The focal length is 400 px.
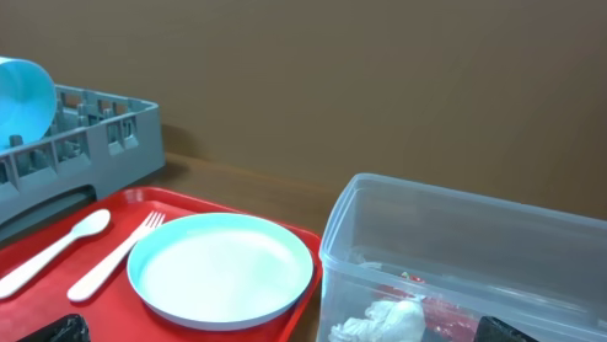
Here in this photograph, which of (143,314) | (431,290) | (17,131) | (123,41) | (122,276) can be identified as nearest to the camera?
(431,290)

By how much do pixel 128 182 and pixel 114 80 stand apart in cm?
23.2

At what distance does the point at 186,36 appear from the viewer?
0.623 m

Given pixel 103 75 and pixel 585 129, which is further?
pixel 103 75

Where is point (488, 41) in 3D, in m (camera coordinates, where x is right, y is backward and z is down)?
(0.224, -0.501, -0.157)

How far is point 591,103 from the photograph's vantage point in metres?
0.491

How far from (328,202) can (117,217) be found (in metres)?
0.288

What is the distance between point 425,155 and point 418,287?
34.4cm

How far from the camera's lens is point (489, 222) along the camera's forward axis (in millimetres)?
405

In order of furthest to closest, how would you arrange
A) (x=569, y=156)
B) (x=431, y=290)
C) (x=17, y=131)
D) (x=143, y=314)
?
(x=569, y=156), (x=17, y=131), (x=143, y=314), (x=431, y=290)

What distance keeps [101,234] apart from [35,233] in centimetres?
7.1

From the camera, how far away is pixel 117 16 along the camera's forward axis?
2.127 ft

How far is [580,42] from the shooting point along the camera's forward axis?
47.4 centimetres

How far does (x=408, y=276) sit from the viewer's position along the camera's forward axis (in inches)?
16.78

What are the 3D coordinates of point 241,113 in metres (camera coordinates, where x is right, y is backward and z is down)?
(-0.100, -0.641, -0.091)

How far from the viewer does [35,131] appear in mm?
483

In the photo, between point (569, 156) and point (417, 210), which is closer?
point (417, 210)

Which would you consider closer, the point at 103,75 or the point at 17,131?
the point at 17,131

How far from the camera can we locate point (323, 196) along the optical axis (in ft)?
1.991

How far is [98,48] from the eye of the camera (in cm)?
68.1

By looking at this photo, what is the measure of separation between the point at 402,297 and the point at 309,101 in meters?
0.384

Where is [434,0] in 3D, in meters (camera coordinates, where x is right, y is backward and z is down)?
(0.159, -0.503, -0.208)
